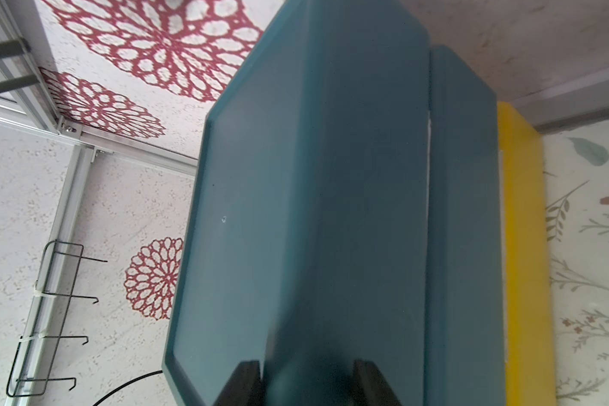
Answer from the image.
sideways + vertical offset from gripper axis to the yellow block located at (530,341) 138 mm to the right, 56 mm down
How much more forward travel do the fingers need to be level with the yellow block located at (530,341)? about 65 mm
